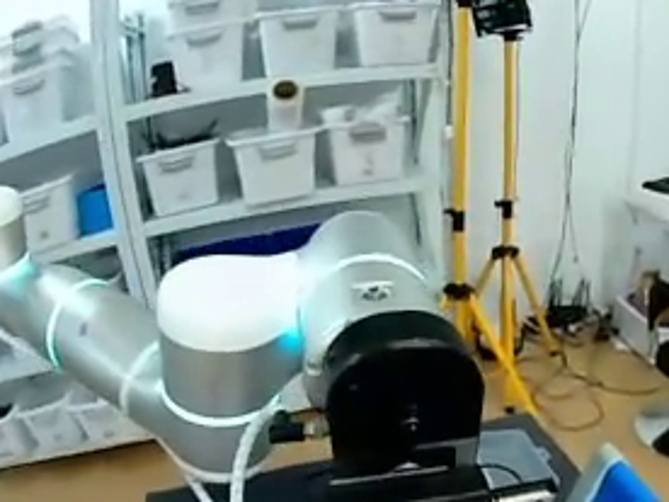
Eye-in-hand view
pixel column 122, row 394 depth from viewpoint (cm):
41
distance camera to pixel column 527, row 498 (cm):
20
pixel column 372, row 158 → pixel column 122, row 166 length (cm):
88
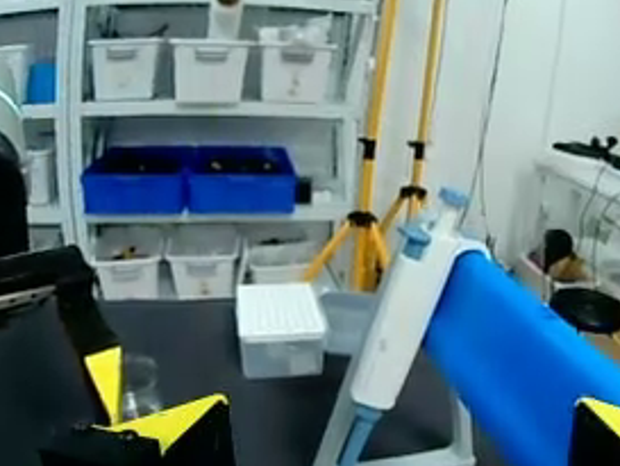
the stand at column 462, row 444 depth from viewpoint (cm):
41
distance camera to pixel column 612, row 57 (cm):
244
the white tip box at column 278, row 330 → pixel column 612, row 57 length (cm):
295
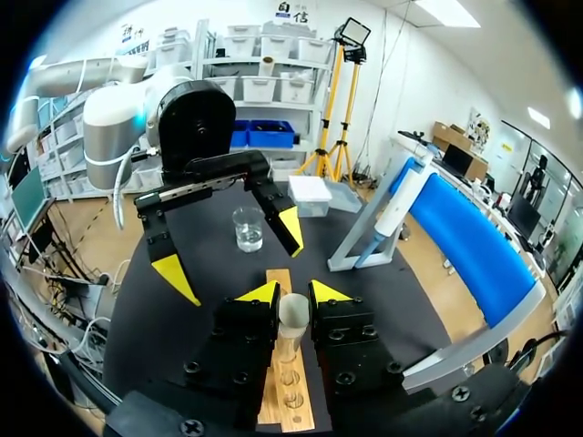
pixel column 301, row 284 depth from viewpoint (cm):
37
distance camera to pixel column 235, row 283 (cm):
35
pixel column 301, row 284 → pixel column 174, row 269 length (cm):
30
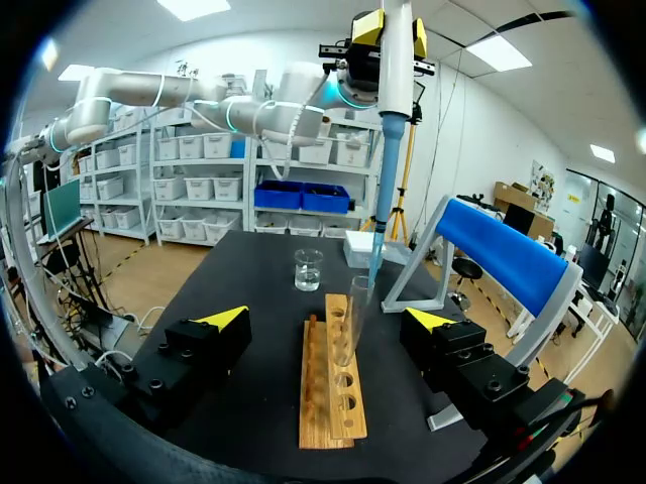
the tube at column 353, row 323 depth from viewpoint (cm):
19
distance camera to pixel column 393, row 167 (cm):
14
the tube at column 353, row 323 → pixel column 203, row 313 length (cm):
33
